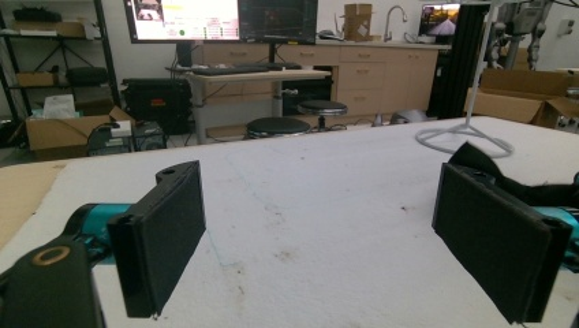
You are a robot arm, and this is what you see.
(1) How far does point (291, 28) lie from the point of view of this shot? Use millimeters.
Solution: Roughly 1614 millimeters.
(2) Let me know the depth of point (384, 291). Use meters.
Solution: Roughly 0.183 meters.
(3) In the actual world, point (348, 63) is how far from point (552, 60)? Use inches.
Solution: Roughly 72.5 inches.
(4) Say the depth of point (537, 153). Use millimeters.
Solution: Roughly 479 millimeters.
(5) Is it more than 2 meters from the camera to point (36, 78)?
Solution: Yes.
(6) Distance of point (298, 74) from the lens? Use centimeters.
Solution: Roughly 156.6 centimeters.
